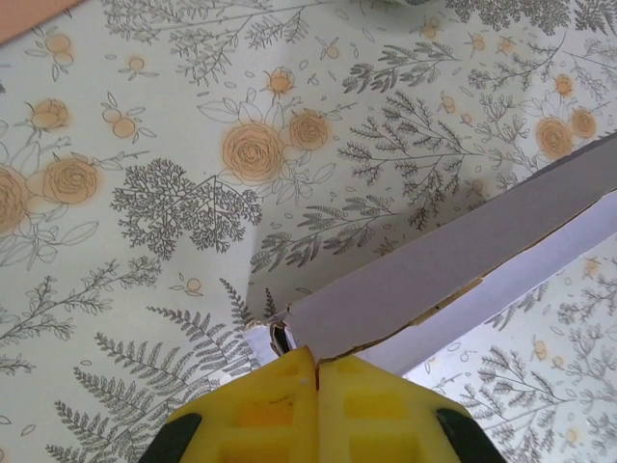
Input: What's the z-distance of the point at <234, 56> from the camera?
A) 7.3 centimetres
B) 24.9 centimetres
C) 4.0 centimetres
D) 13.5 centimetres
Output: B
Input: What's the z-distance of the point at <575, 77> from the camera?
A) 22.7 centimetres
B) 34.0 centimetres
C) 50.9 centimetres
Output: B
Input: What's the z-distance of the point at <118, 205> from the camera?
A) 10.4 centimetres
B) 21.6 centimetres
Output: B
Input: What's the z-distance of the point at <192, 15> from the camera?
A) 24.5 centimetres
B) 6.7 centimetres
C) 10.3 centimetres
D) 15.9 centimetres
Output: A
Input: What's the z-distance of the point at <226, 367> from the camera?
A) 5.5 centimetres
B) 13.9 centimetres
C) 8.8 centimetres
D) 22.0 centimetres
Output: D
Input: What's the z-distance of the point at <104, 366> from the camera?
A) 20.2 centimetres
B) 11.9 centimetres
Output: A
